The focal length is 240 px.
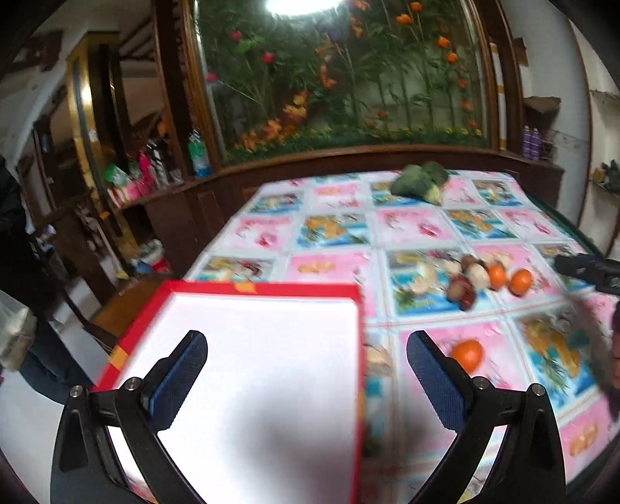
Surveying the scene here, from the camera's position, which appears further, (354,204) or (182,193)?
(182,193)

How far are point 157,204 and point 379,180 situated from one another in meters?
1.40

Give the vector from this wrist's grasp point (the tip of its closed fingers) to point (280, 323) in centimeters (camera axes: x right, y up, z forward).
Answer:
(-2.9, -3.0, 12.1)

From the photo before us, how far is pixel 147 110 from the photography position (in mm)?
1335

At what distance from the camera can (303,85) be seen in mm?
1044

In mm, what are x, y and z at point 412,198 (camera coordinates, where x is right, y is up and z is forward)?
(235, 143, 484)

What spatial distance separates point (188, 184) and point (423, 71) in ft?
5.11

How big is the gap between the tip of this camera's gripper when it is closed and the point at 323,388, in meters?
0.09

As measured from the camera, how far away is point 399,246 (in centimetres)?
34.1

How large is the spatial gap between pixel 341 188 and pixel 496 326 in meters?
0.47

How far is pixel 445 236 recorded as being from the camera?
0.34m

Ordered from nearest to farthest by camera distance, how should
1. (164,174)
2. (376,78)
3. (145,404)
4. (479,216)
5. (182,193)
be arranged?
(145,404)
(479,216)
(376,78)
(182,193)
(164,174)

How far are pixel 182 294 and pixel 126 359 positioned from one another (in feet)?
0.40

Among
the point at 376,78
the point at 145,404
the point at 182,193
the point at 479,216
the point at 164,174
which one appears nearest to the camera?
the point at 145,404

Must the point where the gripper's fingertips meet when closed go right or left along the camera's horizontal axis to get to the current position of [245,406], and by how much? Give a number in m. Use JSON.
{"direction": "left", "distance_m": 0.053}

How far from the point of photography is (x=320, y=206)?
51.5 centimetres

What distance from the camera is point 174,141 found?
48.03 inches

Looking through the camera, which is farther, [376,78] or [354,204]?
[376,78]

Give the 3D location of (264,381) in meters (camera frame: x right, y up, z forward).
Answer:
(-0.038, -0.106, 0.192)

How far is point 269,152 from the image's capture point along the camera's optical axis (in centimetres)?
128.0

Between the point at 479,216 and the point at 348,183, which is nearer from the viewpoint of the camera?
the point at 479,216

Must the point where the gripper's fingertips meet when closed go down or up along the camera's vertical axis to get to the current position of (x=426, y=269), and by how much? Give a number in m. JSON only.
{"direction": "up", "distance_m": 0.026}

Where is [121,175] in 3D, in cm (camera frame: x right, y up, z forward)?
(-140.5, 65.8, 131.0)

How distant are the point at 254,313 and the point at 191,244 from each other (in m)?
1.41

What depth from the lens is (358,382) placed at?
0.586 ft

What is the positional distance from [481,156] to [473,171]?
820 mm

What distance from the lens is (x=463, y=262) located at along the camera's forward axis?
10.23 inches
